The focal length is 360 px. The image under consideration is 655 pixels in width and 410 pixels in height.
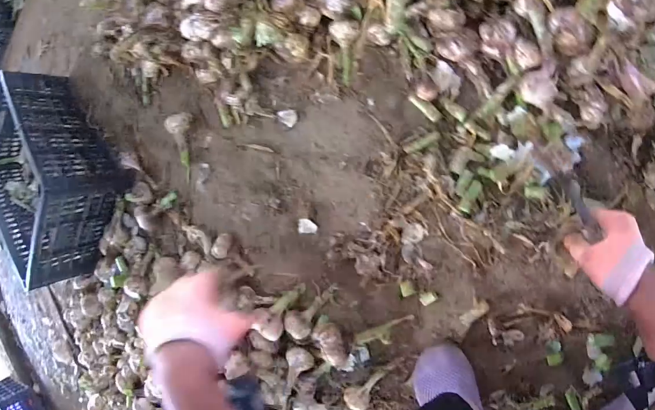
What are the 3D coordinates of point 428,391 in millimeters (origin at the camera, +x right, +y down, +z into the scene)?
(141, 274, 454)

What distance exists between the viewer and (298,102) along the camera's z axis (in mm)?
517

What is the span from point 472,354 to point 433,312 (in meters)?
0.093

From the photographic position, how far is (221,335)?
309mm

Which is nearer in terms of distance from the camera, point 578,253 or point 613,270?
point 613,270

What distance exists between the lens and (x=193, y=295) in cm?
32.3

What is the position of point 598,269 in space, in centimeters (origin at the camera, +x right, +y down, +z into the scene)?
(25.5, 6.4, 26.2)

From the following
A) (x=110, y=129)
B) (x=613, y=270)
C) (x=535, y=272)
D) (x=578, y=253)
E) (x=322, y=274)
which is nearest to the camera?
(x=613, y=270)

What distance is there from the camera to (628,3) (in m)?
0.177

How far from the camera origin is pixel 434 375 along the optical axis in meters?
0.454

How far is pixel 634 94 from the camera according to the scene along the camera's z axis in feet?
0.954

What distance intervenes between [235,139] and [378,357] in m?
0.417

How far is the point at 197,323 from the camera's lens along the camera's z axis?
0.997 feet

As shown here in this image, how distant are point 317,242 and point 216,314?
0.235 metres

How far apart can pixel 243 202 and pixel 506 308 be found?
1.430 feet

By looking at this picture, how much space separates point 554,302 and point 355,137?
0.372 m

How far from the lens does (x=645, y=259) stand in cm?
23.4

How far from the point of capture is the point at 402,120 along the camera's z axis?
471mm

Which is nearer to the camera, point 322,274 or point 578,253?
point 578,253

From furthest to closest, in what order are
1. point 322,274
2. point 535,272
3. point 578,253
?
point 322,274 → point 535,272 → point 578,253

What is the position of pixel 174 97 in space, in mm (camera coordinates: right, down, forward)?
(-295, -200, 613)

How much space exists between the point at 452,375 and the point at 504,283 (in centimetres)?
15.3
